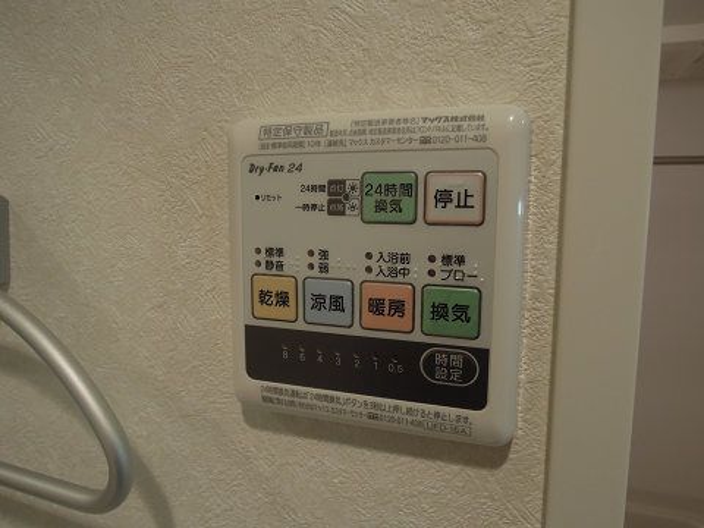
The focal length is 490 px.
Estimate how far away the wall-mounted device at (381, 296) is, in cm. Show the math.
Opposite edges: (400, 111), (400, 431)
Actual span ≈ 12.3 cm
Span in the image = 431 − 111 = 320 px
Depth = focal length × actual span / span in the image = 490 × 12.3 / 320 = 18.8 cm
